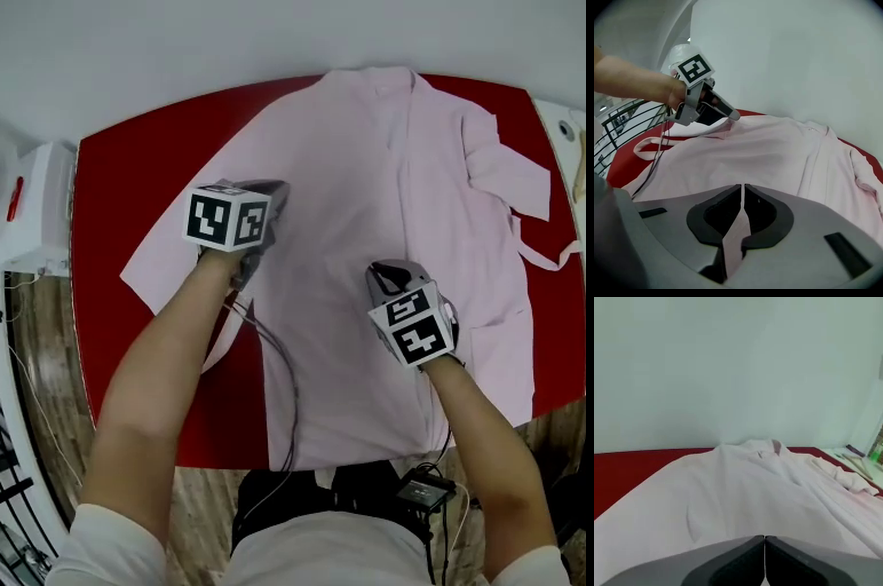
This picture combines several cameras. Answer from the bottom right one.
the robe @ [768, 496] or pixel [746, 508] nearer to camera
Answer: pixel [746, 508]
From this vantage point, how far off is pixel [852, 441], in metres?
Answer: 1.078 metres
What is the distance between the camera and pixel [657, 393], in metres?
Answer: 0.260 metres
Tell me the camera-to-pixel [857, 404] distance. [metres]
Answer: 0.852 metres
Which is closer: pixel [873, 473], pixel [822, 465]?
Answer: pixel [822, 465]
